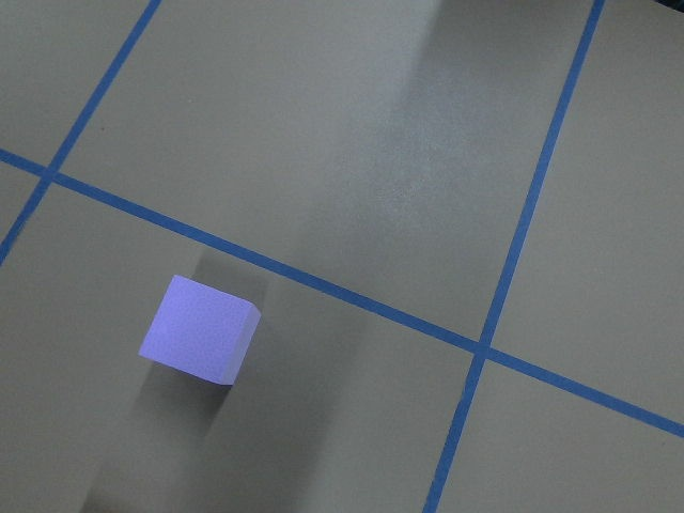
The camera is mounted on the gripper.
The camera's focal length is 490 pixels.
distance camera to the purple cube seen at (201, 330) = 34.6 cm
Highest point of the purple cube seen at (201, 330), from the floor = 6.0 cm
